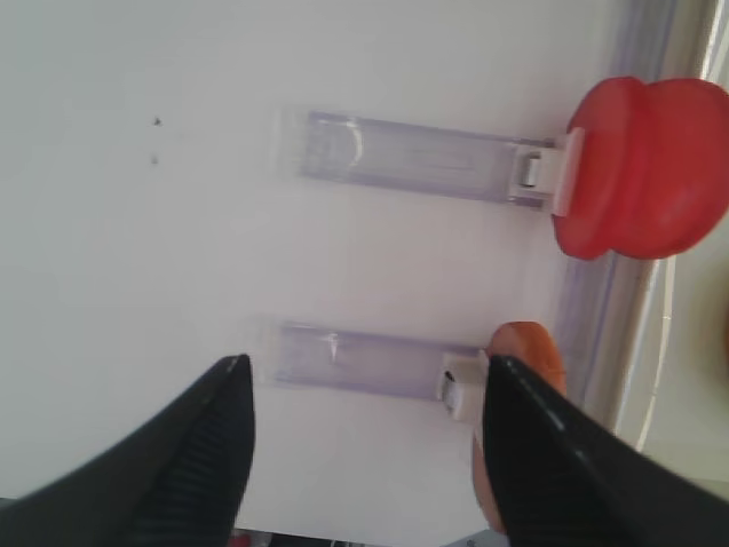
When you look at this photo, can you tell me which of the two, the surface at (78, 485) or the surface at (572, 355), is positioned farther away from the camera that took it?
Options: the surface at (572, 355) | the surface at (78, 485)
the surface at (572, 355)
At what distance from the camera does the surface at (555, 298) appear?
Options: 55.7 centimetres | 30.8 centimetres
30.8 centimetres
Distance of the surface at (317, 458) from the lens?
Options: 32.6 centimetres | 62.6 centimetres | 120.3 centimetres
32.6 centimetres
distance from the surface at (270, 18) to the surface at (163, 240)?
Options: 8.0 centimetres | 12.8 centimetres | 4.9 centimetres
12.8 centimetres
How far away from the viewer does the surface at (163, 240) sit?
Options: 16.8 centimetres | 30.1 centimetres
30.1 centimetres
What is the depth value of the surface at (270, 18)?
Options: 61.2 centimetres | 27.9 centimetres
27.9 centimetres
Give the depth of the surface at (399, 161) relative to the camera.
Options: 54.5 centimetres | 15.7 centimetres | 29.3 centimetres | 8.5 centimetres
29.3 centimetres
